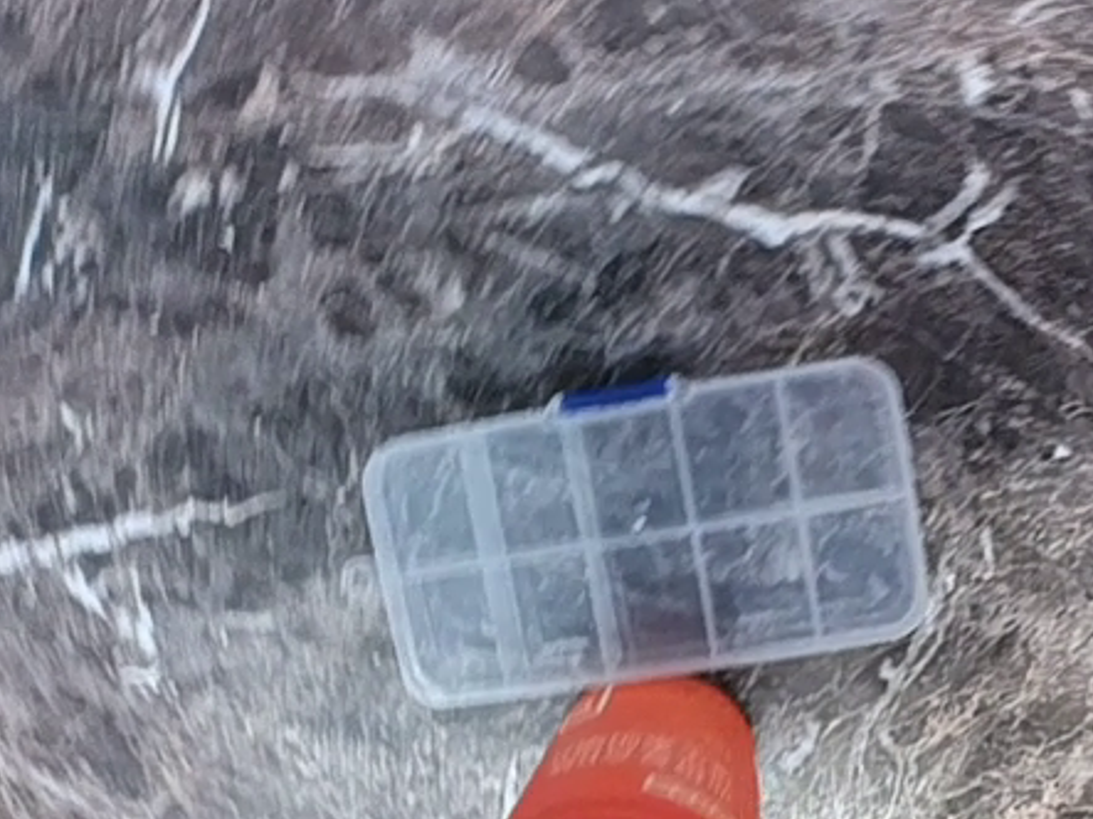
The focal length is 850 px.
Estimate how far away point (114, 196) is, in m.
0.218
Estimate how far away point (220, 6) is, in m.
0.207
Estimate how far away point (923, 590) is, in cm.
18.6
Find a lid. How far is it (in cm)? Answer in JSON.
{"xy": [669, 526], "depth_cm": 19.3}
